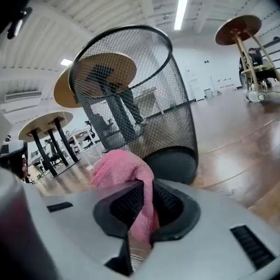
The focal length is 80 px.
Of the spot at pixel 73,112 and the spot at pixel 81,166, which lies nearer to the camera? the spot at pixel 81,166
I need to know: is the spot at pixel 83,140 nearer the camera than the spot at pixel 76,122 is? yes
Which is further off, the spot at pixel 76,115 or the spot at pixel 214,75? the spot at pixel 76,115
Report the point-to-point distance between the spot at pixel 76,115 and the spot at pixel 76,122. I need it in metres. 0.41 m
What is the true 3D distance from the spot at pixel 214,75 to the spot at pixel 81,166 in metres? 4.52 m
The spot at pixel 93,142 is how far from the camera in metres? 3.56 m
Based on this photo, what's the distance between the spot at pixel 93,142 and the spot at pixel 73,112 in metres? 2.30 m
